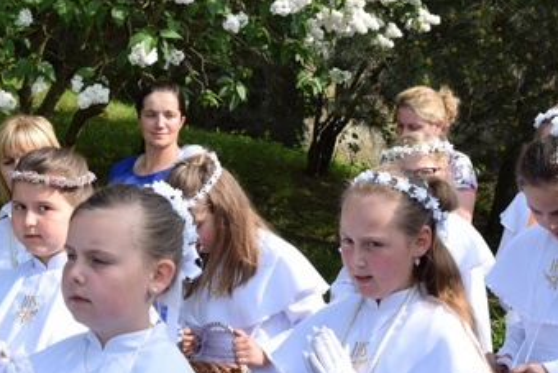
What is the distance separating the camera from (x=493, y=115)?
12.1 meters

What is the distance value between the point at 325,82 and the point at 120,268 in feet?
16.5

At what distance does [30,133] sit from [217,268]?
120 cm

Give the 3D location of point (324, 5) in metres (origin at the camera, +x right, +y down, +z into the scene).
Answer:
(0.26, -1.02, 8.00)

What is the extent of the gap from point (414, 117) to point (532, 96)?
4753 millimetres

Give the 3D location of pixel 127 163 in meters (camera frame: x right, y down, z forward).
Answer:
(-0.79, -0.12, 7.44)

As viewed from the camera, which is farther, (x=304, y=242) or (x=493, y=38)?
(x=304, y=242)

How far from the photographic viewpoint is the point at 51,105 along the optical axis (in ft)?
30.9

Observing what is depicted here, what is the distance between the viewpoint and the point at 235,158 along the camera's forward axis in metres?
17.1

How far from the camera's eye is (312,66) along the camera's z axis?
8.49m

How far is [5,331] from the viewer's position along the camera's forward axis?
5.39m

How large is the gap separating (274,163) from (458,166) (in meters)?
9.82

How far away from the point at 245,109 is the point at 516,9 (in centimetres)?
681

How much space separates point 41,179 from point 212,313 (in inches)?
38.0

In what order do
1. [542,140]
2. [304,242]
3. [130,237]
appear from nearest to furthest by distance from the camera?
[130,237], [542,140], [304,242]

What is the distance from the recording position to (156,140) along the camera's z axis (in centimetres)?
713

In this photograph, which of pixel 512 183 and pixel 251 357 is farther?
pixel 512 183

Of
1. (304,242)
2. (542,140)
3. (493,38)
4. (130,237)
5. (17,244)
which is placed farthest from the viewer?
(304,242)

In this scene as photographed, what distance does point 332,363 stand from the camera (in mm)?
4121

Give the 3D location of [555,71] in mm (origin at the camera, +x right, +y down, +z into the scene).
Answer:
(2340, -973, 11917)

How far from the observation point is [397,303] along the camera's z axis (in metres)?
4.55

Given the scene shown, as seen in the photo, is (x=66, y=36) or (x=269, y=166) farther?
(x=269, y=166)

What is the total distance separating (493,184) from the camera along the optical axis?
56.2 ft
